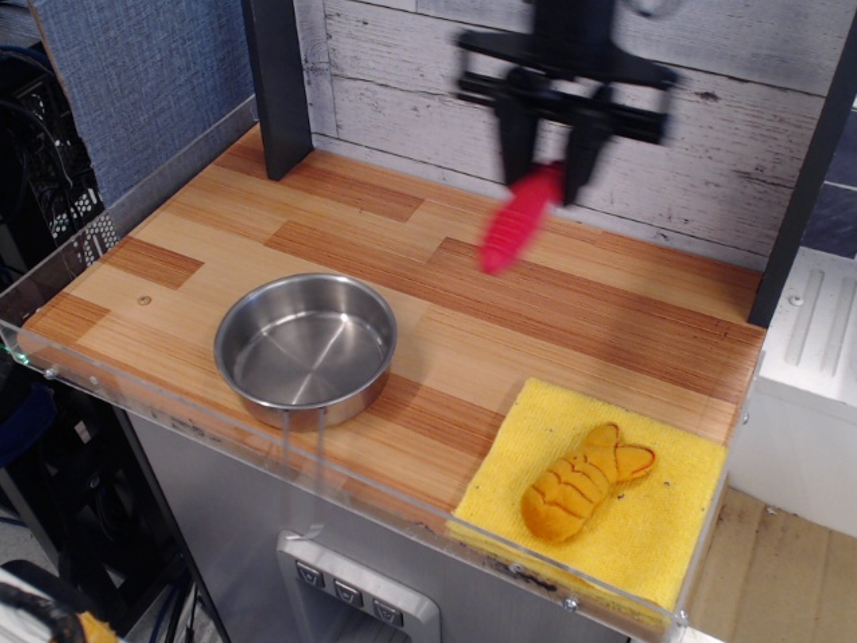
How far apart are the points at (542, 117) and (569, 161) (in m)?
0.024
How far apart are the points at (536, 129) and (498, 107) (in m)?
0.028
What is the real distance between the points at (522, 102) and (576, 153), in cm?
3.3
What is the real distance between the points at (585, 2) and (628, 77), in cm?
3.6
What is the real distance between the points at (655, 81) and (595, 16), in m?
0.036
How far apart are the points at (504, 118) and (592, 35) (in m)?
0.054
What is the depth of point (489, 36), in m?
0.369
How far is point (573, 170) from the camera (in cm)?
36.7
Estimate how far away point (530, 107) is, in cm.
36.2
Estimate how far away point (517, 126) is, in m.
0.366
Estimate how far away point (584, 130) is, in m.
0.353
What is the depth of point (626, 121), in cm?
35.2
